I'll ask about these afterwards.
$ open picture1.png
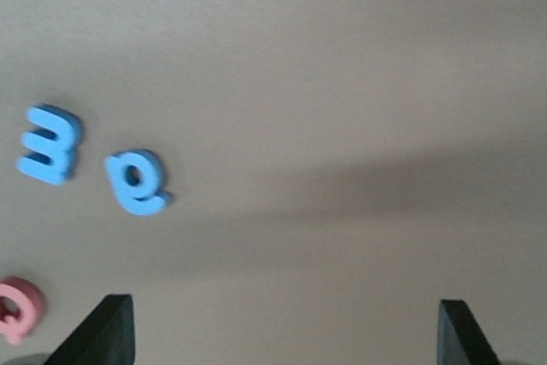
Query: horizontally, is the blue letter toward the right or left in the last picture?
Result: Left.
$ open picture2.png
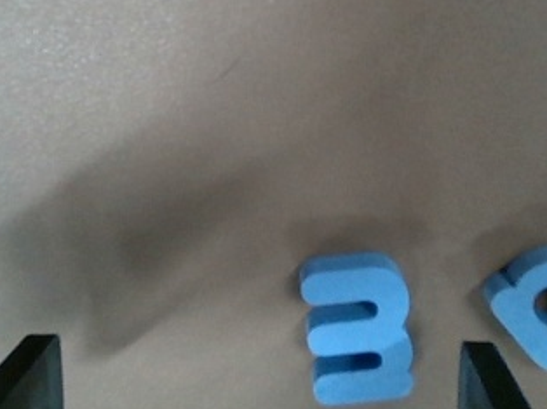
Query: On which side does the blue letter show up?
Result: Right.
